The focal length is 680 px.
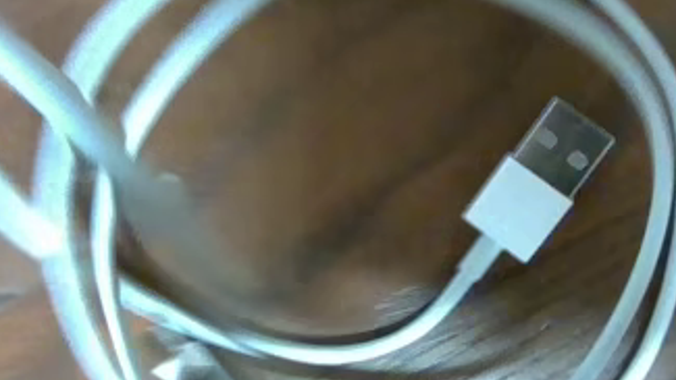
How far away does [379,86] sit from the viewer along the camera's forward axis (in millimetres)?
117

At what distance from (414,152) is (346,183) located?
13 mm

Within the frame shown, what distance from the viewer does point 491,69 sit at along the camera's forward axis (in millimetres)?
111

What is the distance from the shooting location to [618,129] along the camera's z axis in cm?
10.6

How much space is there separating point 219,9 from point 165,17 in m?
0.010

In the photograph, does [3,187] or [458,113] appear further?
[3,187]

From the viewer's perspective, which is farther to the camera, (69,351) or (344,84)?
(69,351)

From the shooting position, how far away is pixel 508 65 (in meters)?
0.110

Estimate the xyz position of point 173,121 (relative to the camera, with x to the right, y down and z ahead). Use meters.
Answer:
(-0.029, -0.013, 0.128)

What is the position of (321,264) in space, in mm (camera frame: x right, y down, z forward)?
(-3, 13, 123)

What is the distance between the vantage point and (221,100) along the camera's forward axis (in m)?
0.125

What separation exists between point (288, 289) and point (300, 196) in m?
0.017

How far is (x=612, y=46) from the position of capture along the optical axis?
0.345ft

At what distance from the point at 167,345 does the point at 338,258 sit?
0.038 metres

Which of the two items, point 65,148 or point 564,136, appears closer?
point 564,136

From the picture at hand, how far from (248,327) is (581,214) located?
0.209 ft

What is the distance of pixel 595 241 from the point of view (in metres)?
0.109

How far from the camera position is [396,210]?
0.388ft

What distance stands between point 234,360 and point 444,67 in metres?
0.067

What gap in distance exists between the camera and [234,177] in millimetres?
126

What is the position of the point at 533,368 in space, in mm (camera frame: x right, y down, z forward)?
(34, 31, 115)
